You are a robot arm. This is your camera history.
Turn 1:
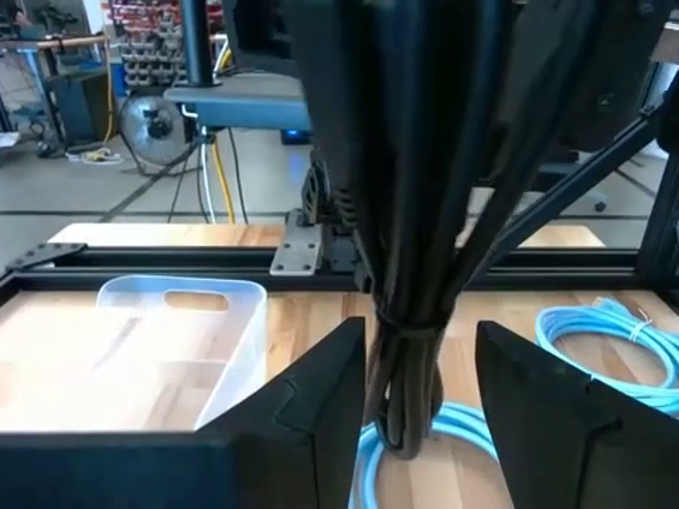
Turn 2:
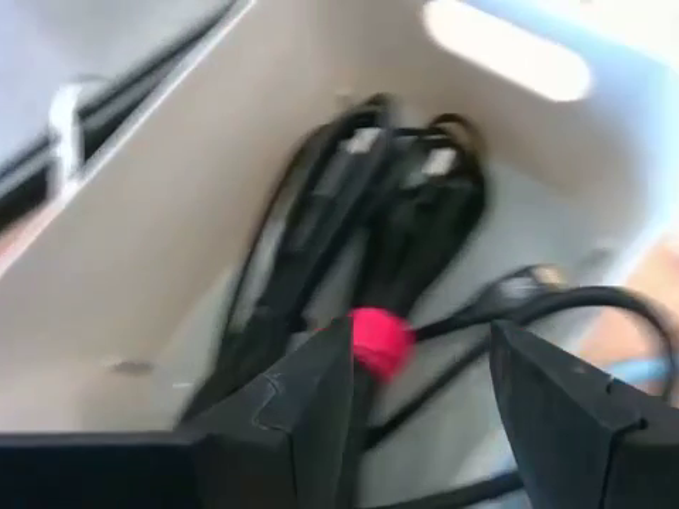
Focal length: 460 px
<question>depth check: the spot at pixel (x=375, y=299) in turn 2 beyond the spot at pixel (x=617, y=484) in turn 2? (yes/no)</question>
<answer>Yes.</answer>
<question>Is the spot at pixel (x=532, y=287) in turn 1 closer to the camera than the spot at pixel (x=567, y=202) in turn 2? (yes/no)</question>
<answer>No.</answer>
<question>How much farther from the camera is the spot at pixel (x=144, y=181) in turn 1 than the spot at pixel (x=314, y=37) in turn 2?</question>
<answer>3.136 m.</answer>
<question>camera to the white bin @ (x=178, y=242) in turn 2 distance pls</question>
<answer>About 0.171 m.</answer>
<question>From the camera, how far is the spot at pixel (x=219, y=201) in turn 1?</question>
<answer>About 1.167 m.</answer>
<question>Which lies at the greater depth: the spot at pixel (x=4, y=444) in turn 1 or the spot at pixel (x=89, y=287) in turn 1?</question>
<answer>The spot at pixel (x=89, y=287) in turn 1.</answer>
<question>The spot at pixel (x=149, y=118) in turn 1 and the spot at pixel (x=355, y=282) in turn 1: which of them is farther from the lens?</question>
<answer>The spot at pixel (x=149, y=118) in turn 1.</answer>
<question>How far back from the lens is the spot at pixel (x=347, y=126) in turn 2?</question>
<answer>About 0.163 m.</answer>
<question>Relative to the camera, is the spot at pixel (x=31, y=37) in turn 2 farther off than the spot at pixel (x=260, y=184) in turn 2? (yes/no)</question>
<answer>Yes.</answer>
